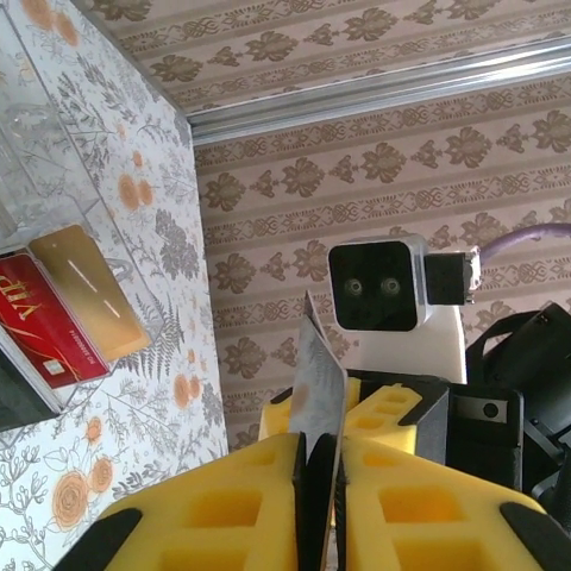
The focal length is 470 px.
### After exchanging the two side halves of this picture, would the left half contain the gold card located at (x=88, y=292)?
no

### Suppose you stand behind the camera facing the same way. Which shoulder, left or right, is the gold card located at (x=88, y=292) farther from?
right

